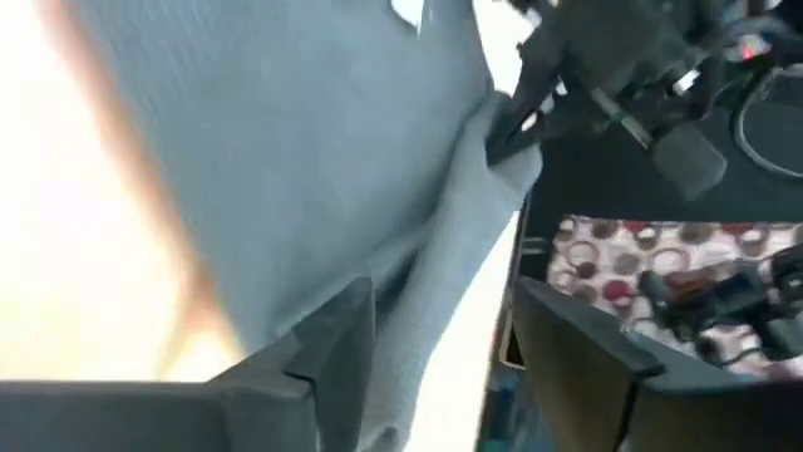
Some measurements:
[request] The towel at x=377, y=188, relative to the gripper: left side or right side?
[reply] left
[request] Looking at this photo, what's the depth of the towel? Use metres.
[reply] 0.207 m
